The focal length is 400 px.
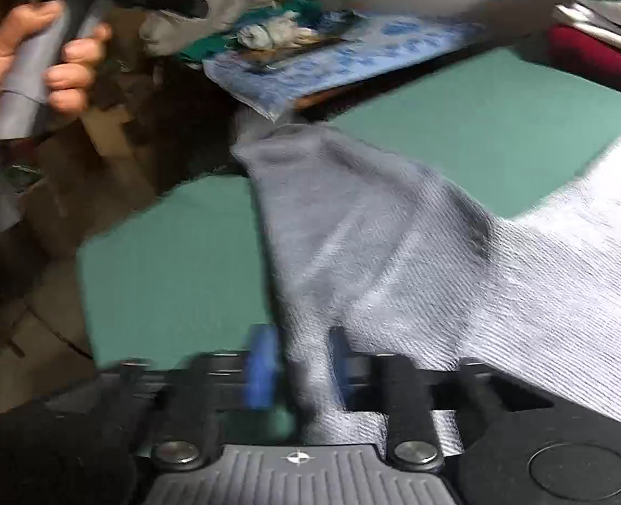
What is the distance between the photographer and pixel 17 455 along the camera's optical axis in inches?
1.88

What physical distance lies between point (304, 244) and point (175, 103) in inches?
43.48

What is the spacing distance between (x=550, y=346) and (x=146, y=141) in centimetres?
136.7

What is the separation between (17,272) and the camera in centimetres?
166.1

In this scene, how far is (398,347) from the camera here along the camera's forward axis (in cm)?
19.5

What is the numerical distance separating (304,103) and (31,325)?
5.404ft

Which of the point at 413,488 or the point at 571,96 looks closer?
the point at 413,488

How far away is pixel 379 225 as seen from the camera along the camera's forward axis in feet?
0.874

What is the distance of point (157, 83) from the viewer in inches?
43.63

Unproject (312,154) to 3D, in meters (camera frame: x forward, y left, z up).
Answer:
(0.354, -0.002, 0.086)

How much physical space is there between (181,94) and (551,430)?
51.22 inches

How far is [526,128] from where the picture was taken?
1.067ft

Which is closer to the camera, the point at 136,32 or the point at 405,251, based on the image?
the point at 405,251

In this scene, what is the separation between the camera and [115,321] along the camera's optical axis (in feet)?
0.863

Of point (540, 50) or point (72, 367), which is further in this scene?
point (72, 367)

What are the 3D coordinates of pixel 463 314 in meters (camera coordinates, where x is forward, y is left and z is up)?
(0.199, -0.079, -0.032)

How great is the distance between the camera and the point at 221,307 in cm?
25.3

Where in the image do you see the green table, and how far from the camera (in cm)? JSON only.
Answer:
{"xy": [493, 121], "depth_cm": 34.4}
